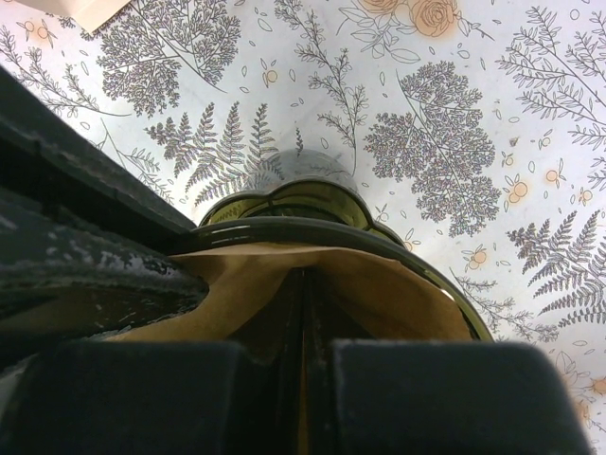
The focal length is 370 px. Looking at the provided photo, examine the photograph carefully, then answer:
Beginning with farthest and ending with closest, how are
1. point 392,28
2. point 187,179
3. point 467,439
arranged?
point 187,179 > point 392,28 > point 467,439

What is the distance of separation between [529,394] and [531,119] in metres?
0.290

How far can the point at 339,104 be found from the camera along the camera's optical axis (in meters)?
0.262

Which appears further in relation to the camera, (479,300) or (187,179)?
(479,300)

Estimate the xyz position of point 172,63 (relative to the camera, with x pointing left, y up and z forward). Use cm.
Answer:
(9.3, 11.6, 25.5)

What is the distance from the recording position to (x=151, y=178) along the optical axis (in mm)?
280

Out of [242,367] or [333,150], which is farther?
[333,150]

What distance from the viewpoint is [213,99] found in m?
0.262

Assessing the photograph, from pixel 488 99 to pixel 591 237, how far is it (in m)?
0.142

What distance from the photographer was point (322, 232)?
0.246 ft

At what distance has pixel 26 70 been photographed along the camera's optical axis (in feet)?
0.841

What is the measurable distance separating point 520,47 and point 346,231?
0.256 m

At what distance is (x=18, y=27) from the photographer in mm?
248

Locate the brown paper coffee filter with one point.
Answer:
[408,293]

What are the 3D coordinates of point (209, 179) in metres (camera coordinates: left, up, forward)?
(0.073, 0.039, 0.279)

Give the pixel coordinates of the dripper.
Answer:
[283,220]

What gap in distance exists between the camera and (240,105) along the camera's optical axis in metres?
0.263

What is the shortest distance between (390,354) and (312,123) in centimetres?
25.0

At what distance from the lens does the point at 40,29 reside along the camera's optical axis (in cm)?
24.9
